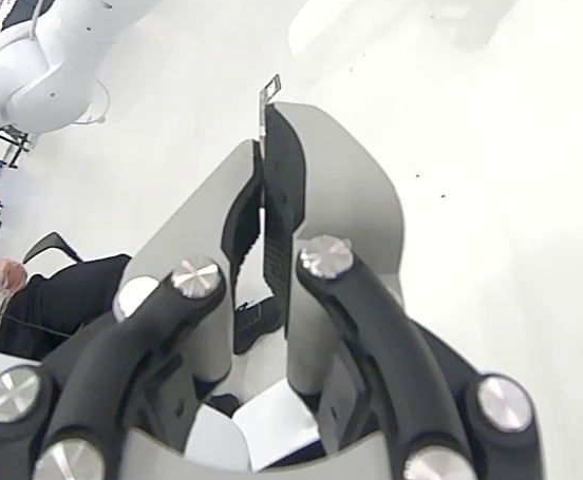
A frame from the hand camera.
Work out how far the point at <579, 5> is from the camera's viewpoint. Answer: Around 0.320 metres
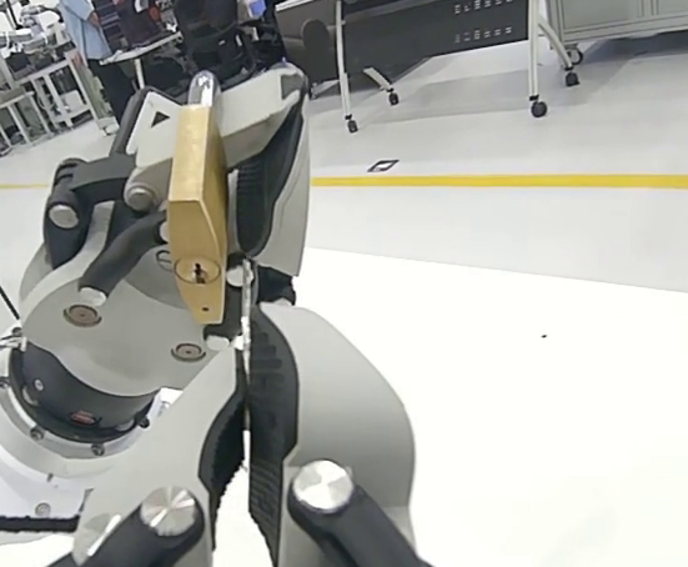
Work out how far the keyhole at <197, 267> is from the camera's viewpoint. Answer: Around 0.146 metres
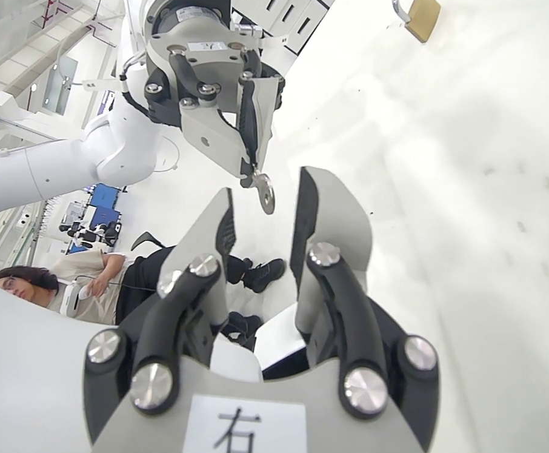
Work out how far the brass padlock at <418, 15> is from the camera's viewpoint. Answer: Around 0.294 metres
